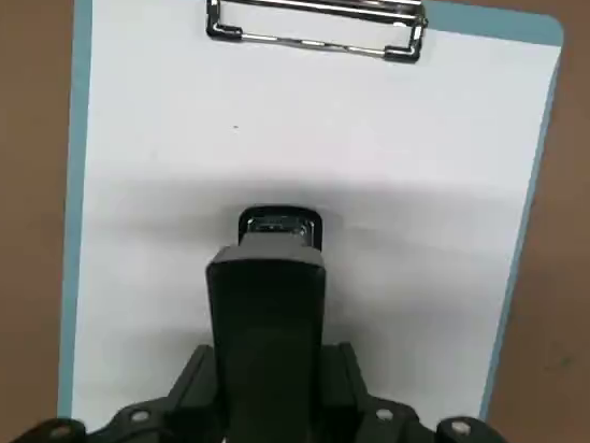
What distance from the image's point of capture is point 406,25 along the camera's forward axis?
0.608 ft

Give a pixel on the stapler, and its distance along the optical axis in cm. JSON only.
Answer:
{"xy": [268, 326], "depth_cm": 11.1}

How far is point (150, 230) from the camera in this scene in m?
0.20

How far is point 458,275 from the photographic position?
20.0 centimetres

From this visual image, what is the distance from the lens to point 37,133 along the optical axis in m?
0.20

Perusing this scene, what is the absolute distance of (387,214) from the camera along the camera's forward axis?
0.20 metres

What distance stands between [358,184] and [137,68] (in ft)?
0.38

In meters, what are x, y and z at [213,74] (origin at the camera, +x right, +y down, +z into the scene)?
(-0.037, -0.067, 0.193)

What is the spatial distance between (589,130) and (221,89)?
17.2cm

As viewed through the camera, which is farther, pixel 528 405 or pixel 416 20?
pixel 528 405

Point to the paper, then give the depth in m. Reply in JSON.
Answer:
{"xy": [310, 154], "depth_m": 0.195}

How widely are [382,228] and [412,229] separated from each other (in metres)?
0.01

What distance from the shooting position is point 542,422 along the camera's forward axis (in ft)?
0.69

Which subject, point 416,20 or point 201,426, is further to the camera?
point 416,20

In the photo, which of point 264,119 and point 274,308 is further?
point 264,119

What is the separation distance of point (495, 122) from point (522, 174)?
0.03 metres

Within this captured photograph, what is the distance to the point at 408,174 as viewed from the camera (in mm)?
195

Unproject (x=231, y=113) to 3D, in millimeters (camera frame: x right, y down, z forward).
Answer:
(-29, -50, 195)

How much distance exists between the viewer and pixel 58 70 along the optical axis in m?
0.20
